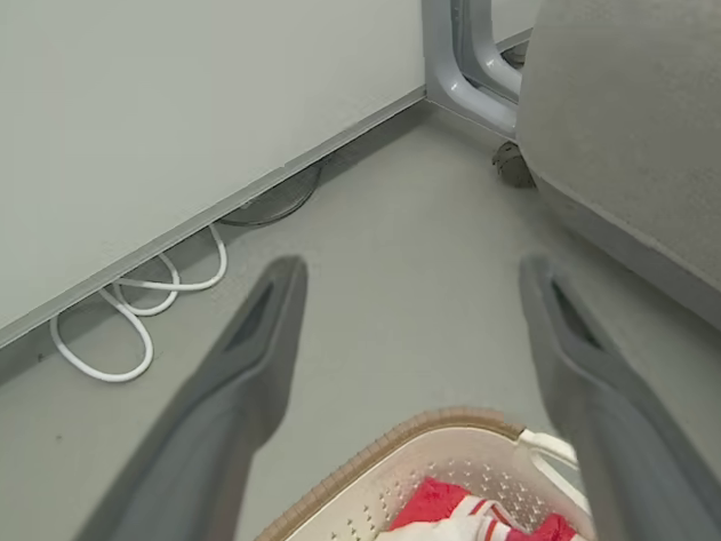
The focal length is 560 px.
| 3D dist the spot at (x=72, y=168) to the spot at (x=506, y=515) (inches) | 17.2 |
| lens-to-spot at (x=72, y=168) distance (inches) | 19.6 |
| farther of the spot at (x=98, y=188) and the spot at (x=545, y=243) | spot at (x=545, y=243) |
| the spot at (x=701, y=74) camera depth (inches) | 13.4 |
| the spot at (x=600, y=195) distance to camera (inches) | 18.5 |
